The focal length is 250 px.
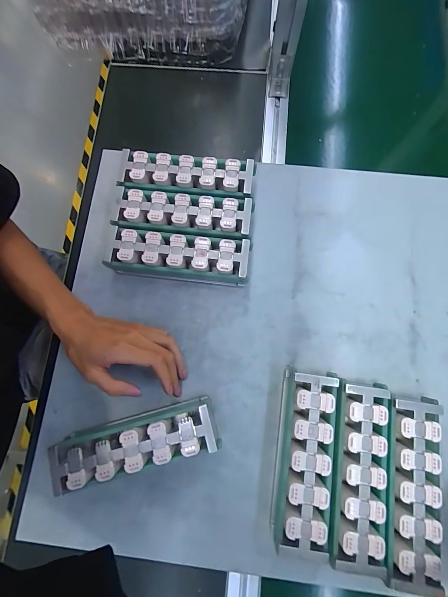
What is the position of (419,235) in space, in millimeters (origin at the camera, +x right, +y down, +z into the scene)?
(291, -94, 375)

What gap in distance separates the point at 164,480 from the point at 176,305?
0.227 meters

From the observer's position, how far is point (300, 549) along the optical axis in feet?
0.878

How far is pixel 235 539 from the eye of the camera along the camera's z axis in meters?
0.305

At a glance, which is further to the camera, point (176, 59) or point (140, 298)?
point (176, 59)

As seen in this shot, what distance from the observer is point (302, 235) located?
15.03 inches

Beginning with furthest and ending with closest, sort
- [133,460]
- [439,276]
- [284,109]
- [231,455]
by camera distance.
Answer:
[284,109]
[439,276]
[231,455]
[133,460]

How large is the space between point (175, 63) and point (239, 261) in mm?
430

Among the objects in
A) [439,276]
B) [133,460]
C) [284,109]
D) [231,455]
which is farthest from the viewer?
[284,109]

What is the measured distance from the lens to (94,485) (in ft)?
1.055

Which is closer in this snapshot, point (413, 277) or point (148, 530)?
point (148, 530)

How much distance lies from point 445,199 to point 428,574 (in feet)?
1.517

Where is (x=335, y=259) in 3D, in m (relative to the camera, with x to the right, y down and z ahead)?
(0.164, -0.057, 0.371)

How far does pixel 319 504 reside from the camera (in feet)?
0.893

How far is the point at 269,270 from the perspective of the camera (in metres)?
0.376

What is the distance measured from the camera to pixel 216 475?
12.77 inches

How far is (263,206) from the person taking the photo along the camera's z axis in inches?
15.33

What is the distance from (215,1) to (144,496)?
0.728 meters

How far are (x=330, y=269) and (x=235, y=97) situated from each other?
40.4 centimetres

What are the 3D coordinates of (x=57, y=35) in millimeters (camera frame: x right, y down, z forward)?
(-312, -494, 474)

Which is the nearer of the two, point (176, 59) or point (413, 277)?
point (413, 277)

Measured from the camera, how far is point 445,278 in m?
0.368

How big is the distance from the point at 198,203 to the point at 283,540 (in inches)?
16.22
